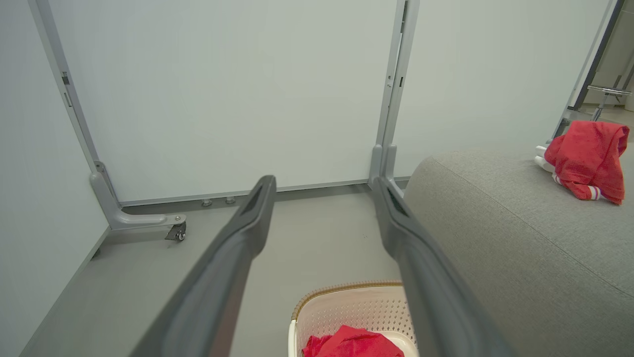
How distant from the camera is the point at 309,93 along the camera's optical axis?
82.1 cm

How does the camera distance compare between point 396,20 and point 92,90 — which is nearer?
point 92,90

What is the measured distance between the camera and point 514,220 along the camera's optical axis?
1.425 ft

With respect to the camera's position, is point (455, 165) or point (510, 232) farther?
point (455, 165)

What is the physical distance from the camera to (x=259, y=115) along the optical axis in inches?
31.92

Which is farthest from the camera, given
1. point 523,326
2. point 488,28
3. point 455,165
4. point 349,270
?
point 488,28

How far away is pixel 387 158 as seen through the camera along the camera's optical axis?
1.01 meters

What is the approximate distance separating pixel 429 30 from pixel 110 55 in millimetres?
979

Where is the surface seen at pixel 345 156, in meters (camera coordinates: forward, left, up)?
(0.970, -0.115, 0.059)

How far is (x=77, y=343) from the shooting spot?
50.2 centimetres

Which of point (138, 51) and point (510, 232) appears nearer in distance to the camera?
point (510, 232)

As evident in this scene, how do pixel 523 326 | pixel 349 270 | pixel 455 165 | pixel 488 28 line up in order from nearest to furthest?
1. pixel 523 326
2. pixel 455 165
3. pixel 349 270
4. pixel 488 28

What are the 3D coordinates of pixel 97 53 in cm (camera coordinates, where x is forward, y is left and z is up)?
(61.9, 58.7, 31.6)

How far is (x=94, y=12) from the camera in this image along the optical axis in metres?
0.58

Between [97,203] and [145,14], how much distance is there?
0.53m

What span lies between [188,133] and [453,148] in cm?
106.7

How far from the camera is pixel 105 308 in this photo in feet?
1.90

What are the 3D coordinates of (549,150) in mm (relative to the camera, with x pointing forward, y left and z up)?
(486, -482, 42)

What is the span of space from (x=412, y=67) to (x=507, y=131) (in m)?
0.63

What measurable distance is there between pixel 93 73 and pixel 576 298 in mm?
1129

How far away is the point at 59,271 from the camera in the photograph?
51.0 centimetres

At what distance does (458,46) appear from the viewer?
34.38 inches

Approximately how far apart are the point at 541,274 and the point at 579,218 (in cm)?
12.4
